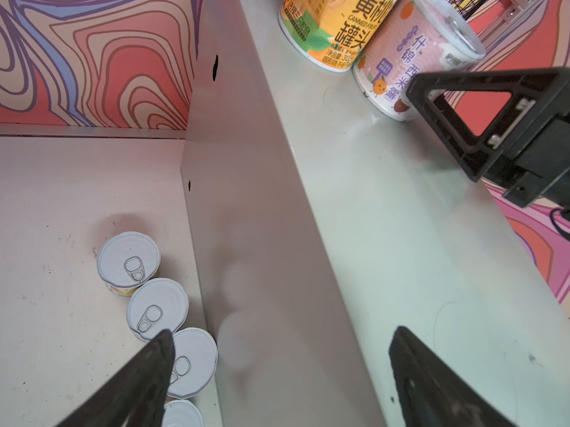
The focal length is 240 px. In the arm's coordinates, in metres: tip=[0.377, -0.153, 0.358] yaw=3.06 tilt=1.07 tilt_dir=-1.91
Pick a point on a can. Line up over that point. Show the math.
Can: at (425, 38)
Spot straight below the gripper: (279, 346)
Gap right in the picture: about 0.081 m
Gap up in the picture: about 0.171 m
Picture right, in the arm's axes = (cos(yaw), sin(yaw)) = (cos(3.06), sin(3.06)) = (-0.997, 0.082)
Picture up, in the arm's axes = (-sin(yaw), cos(yaw)) = (-0.082, -0.997)
Move = gap right * picture right + gap up * picture up = 0.081 * (-0.997, 0.082) + 0.171 * (-0.082, -0.997) = (-0.095, -0.164) m
New position = tip + move = (0.377, -0.153) + (-0.095, -0.164) = (0.282, -0.317) m
Length of the move = sqrt((-0.095)^2 + (-0.164)^2) = 0.190 m
Lined up already (within 0.02 m)? 0.190 >= 0.02, so no
